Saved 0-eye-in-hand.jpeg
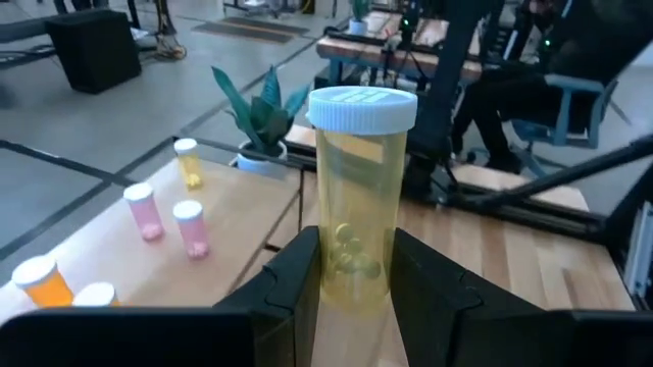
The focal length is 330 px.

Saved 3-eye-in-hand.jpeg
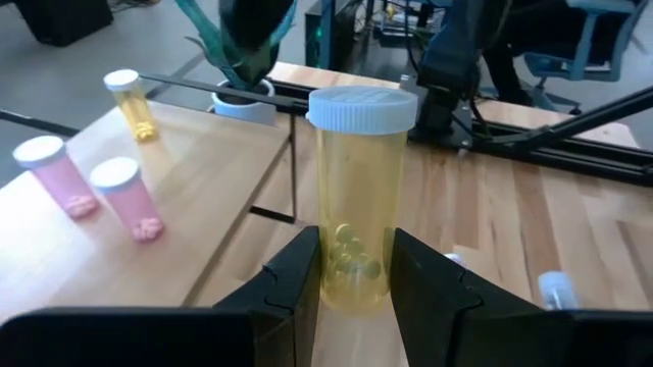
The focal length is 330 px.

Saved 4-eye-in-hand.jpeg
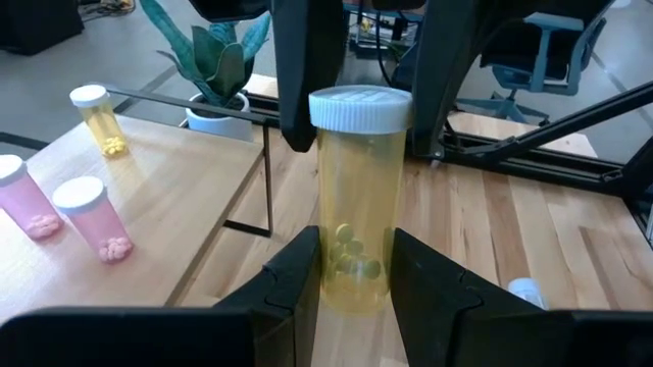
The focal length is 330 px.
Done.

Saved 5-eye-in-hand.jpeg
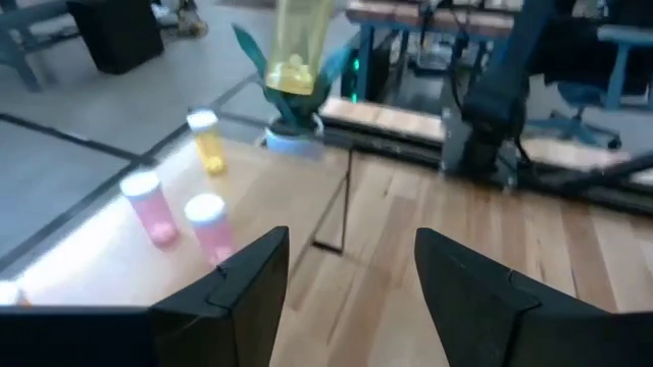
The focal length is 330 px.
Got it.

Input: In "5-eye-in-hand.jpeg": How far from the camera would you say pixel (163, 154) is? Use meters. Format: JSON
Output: {"value_m": 2.02}
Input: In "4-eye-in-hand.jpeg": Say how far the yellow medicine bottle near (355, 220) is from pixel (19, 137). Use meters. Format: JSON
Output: {"value_m": 2.47}
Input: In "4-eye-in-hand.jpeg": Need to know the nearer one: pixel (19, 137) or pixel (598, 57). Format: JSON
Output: {"value": "pixel (19, 137)"}
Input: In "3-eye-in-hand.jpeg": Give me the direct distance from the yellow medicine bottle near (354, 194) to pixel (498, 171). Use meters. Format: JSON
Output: {"value_m": 0.52}
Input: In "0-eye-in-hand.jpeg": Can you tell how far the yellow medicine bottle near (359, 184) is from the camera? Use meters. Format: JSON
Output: {"value_m": 0.09}
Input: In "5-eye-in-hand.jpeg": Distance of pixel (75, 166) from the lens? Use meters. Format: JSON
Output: {"value_m": 1.93}
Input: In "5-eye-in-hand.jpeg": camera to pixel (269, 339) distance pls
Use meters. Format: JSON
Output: {"value_m": 0.08}
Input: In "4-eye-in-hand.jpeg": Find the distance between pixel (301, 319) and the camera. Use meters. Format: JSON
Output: {"value_m": 0.06}
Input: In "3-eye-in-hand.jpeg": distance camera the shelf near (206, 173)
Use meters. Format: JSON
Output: {"value_m": 0.29}
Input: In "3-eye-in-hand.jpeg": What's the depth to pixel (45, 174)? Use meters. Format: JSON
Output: {"value_m": 0.22}
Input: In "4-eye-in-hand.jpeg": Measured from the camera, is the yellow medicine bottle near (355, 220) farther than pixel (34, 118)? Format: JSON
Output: {"value": false}
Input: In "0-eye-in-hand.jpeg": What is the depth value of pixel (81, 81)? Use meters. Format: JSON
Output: {"value_m": 2.82}
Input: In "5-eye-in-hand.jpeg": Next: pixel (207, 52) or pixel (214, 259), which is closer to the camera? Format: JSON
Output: {"value": "pixel (214, 259)"}
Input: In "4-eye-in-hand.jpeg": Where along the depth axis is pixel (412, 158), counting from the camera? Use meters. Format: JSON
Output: {"value_m": 0.58}
